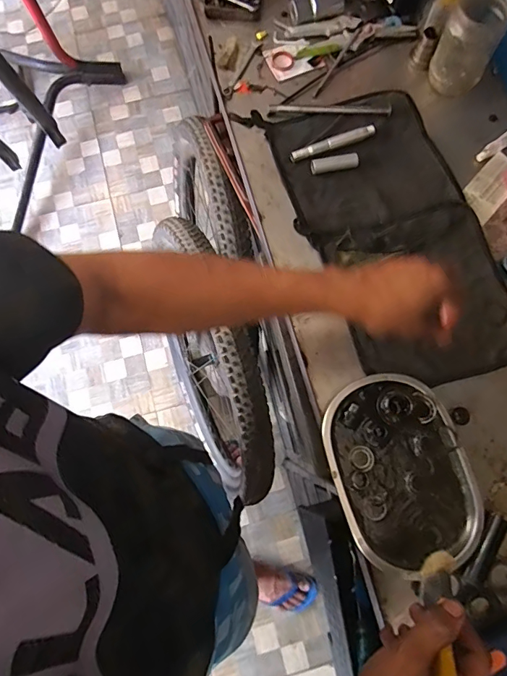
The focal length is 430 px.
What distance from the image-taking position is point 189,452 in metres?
0.587

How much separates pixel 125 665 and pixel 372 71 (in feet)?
2.517

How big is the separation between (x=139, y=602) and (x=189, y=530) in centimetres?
10.5

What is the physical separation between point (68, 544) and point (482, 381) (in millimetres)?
506

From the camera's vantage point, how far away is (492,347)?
55.5 cm

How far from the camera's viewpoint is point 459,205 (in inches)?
23.55

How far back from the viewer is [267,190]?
0.611 meters

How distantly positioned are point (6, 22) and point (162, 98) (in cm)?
71.7

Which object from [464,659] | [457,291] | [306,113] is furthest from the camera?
[306,113]

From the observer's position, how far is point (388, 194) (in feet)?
1.980

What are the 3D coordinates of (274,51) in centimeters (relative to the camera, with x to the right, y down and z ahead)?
(3.2, -44.2, 65.7)

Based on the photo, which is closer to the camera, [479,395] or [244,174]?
[479,395]

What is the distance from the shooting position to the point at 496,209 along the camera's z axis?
597 millimetres

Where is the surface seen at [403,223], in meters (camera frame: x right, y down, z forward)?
(0.207, -0.158, 0.593)

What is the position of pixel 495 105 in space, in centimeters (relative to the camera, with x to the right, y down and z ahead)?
(35.8, -34.3, 63.0)

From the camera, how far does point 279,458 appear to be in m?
1.316

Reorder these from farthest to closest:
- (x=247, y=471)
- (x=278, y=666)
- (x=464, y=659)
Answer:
(x=278, y=666)
(x=247, y=471)
(x=464, y=659)

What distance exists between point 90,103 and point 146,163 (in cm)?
35.2

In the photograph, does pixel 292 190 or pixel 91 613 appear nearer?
pixel 91 613

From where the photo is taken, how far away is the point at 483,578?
491 mm

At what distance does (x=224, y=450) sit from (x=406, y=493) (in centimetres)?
72.4

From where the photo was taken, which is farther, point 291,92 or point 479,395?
point 291,92

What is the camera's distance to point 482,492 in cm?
52.1
